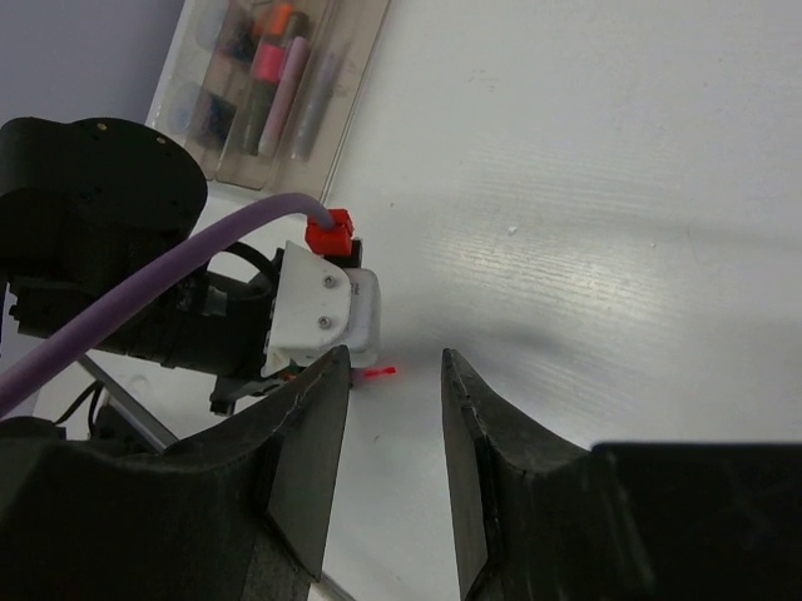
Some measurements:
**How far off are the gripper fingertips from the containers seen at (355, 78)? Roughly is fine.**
368 millimetres

